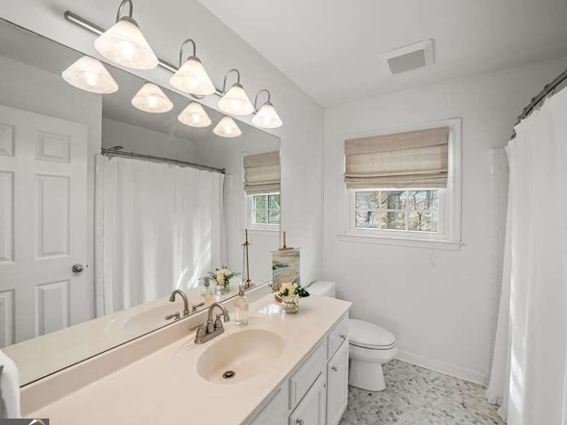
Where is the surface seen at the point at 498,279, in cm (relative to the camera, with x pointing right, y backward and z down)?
(164, -189, 51)

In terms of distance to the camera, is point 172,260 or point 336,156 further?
point 336,156

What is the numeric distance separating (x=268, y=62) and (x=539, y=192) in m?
1.80

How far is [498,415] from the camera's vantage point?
1.64 metres

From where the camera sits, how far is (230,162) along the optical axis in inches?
59.1

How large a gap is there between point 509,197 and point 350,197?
4.00ft

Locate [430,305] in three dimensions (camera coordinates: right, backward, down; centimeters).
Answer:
(127, -214, 80)

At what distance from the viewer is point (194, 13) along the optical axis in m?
1.30

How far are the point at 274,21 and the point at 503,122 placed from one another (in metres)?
1.82

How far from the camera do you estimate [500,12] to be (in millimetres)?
1332

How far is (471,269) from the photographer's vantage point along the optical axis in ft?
6.49

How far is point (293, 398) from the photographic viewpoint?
39.5 inches

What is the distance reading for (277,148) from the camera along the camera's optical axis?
189 centimetres

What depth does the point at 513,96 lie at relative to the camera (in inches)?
72.3

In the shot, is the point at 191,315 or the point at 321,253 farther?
the point at 321,253

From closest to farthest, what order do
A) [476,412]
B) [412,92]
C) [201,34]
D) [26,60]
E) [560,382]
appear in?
[26,60], [560,382], [201,34], [476,412], [412,92]

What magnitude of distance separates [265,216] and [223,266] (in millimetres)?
462

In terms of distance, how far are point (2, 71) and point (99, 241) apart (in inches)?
22.8

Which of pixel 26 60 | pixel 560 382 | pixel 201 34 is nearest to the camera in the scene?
pixel 26 60

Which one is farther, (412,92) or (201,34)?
(412,92)

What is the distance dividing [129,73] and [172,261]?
83 centimetres

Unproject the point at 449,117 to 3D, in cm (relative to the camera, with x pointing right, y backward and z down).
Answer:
(138, -205, -78)

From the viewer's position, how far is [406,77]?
202cm
